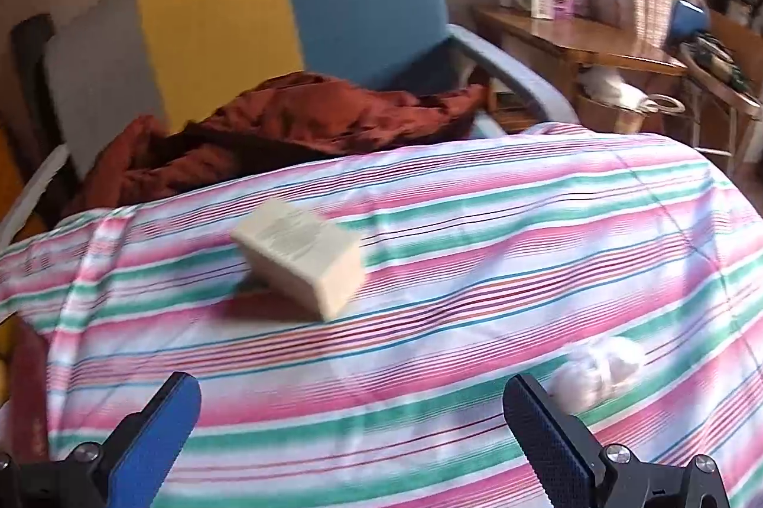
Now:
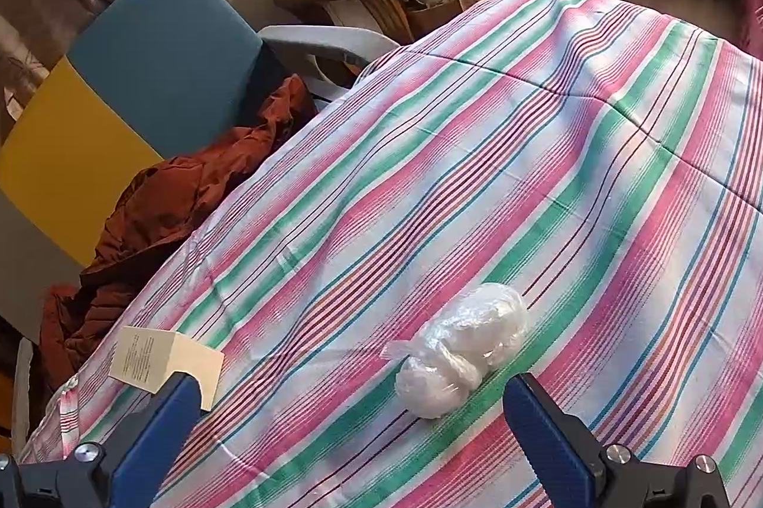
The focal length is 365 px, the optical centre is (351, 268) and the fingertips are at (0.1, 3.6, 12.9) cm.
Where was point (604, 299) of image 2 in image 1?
[674, 391]
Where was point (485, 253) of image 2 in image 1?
[616, 320]
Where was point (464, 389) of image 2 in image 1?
[595, 401]
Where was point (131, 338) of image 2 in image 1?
[285, 210]
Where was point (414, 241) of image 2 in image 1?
[573, 283]
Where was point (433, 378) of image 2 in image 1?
[591, 383]
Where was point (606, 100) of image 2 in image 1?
[717, 270]
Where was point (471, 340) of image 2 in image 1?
[620, 369]
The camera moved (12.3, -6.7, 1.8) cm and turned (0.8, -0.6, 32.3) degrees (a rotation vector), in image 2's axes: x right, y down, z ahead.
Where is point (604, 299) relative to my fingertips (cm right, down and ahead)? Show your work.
Same point in image 1: (674, 391)
Lens distortion: too large to triangulate
Depth ≈ 15.7 cm
Right of the camera ≈ 13.3 cm
Down from the camera ≈ 1.6 cm
Offset = (right, down, depth) − fingertips = (13.3, 1.6, 15.7) − (0.1, 3.6, 12.9) = (13.2, -2.0, 2.8) cm
If I closed now, would that point be between the fingertips? no
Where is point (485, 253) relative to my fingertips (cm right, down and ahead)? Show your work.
Same point in image 1: (616, 320)
Lens distortion: too large to triangulate
Depth ≈ 21.2 cm
Right of the camera ≈ 8.2 cm
Down from the camera ≈ -0.9 cm
Offset = (right, down, depth) − fingertips = (8.2, -0.9, 21.2) − (0.1, 3.6, 12.9) = (8.1, -4.5, 8.3) cm
If I closed now, would that point be between the fingertips? no
